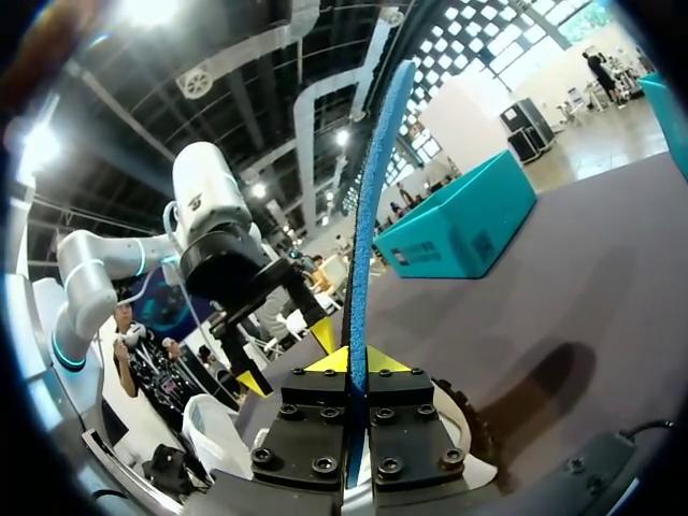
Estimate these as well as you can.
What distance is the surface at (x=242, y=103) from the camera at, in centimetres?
395.7 cm
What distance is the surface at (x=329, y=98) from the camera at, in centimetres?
520.8 cm
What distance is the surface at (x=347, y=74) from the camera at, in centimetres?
457.0 cm
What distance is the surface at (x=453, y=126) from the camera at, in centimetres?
473.6 cm
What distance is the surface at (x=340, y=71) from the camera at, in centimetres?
434.1 cm
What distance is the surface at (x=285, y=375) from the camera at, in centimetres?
57.4 cm
